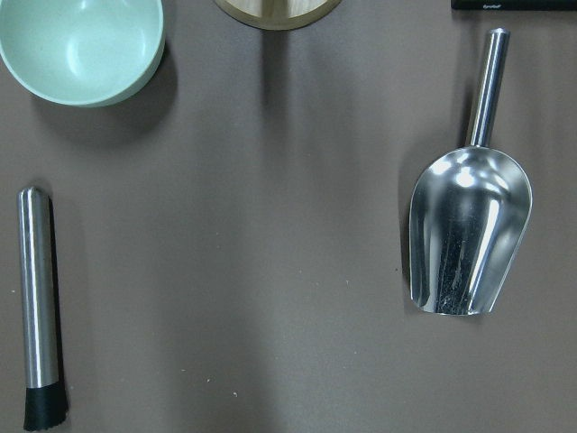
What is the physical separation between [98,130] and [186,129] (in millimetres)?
80

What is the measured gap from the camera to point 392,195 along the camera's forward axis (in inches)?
14.80

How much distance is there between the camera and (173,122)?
1.250 ft

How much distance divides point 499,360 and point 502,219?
0.427 ft

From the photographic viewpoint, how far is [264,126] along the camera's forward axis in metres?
0.38

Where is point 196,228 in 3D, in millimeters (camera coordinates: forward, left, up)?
(377, 85, -12)

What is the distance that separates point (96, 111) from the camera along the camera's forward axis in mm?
382

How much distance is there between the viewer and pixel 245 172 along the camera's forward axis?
0.38 meters

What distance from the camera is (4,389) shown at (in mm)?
374

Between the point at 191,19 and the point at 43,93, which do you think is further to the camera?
the point at 191,19

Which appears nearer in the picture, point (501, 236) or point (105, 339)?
point (501, 236)

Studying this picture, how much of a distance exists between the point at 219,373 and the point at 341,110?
0.26 metres

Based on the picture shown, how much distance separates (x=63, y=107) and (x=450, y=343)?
0.41 meters

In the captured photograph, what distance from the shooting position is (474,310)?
1.152 feet

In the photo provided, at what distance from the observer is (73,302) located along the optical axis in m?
0.38

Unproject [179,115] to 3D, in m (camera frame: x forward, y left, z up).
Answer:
(0.381, 0.100, 0.091)

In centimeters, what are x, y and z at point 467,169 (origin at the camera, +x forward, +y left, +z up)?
(33.4, -14.2, 3.7)

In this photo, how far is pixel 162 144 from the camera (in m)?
0.38

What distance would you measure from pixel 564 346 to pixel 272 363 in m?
0.26

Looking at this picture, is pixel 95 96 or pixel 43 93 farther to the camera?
pixel 95 96

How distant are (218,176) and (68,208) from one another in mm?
140
